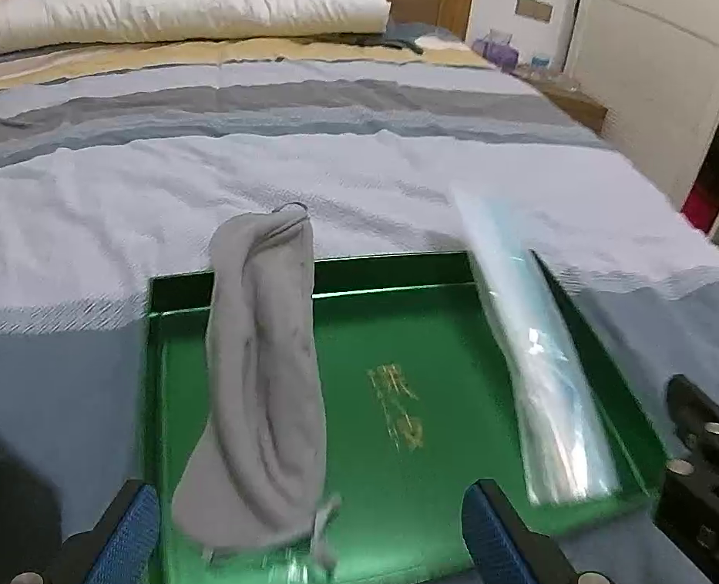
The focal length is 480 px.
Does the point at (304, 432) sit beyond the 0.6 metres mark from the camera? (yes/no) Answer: no
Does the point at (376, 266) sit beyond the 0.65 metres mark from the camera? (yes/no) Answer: no
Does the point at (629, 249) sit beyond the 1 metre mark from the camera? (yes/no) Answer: no
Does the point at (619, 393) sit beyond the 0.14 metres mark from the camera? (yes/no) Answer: yes
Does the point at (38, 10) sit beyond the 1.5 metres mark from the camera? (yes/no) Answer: no
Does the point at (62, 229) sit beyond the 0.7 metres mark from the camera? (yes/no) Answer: no
